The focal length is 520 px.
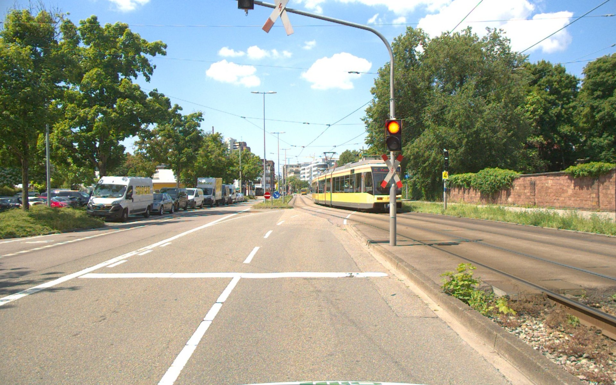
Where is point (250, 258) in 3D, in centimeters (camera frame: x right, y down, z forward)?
(-140, 147, 1161)

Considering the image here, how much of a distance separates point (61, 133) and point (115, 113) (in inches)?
226

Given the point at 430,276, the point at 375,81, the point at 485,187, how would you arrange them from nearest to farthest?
the point at 430,276, the point at 485,187, the point at 375,81

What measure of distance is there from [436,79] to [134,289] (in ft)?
165

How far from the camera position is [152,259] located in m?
11.6

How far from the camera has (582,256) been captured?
10.2m

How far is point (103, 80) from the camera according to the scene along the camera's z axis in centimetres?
3370

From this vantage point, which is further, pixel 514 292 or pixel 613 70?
pixel 613 70

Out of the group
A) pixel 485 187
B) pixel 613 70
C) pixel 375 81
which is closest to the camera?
pixel 485 187

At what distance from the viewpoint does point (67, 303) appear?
6989mm

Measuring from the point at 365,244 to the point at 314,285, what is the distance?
20.5ft

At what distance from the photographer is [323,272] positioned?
9663 millimetres

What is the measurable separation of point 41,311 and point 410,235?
11.6 metres

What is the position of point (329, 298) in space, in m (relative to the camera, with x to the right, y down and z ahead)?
(0.22, 1.47, 7.28)

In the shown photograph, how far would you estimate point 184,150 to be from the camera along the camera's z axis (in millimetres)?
53588

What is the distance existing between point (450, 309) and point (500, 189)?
3306 centimetres

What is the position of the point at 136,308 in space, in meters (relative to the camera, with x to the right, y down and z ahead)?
(-2.27, 1.46, 6.64)

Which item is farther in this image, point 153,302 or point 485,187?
point 485,187

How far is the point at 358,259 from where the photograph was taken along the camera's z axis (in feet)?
37.0

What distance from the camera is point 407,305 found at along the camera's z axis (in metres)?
6.90

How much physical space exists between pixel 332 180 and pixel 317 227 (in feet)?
78.3

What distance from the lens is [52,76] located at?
23.6 meters
